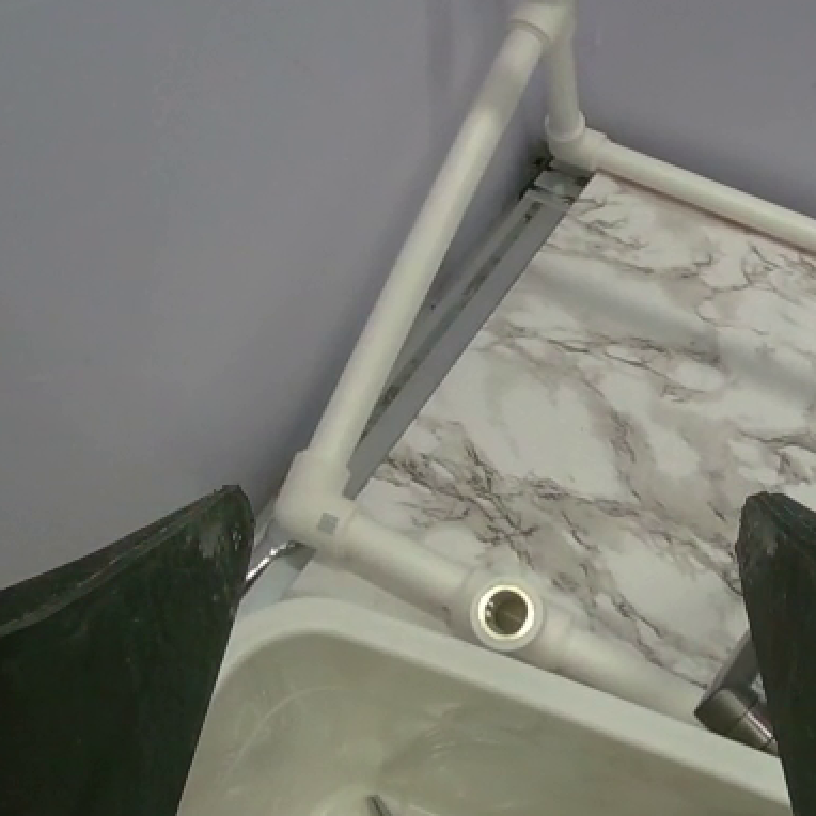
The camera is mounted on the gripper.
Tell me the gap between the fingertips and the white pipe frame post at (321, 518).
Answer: 13.5 inches
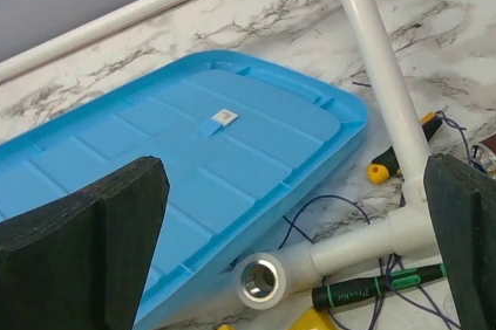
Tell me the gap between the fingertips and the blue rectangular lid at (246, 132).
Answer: 10.1 inches
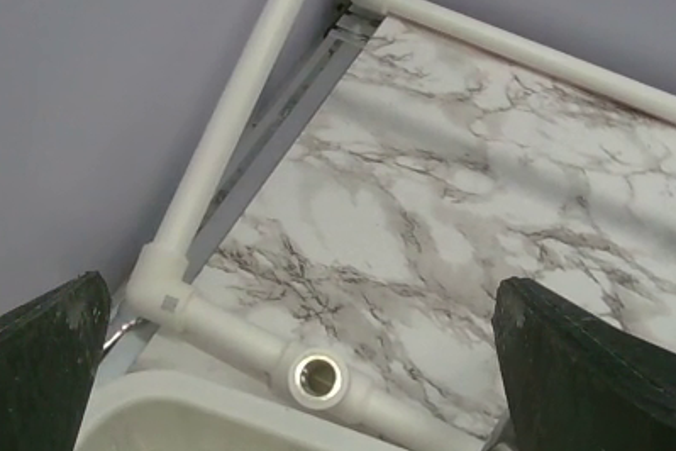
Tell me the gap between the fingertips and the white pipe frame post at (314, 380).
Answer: 10.9 inches
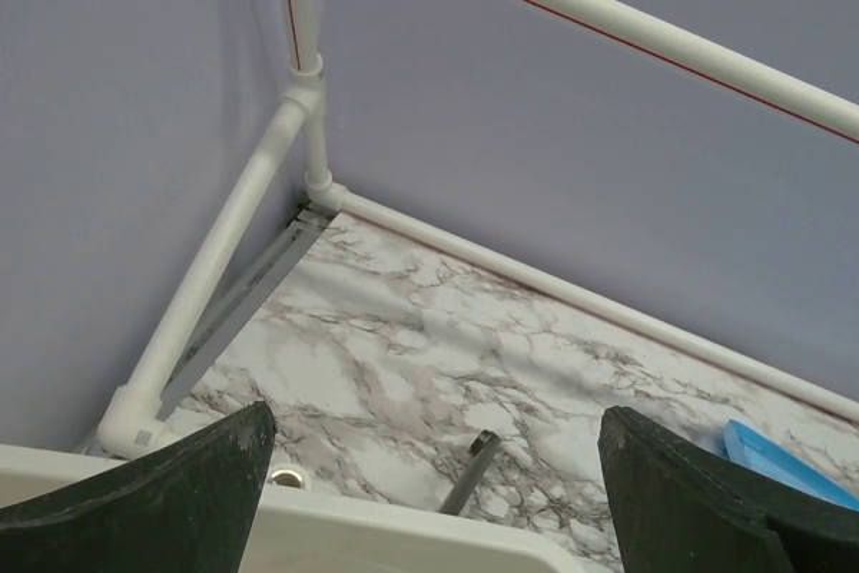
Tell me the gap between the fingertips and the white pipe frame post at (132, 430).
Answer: 14.1 inches
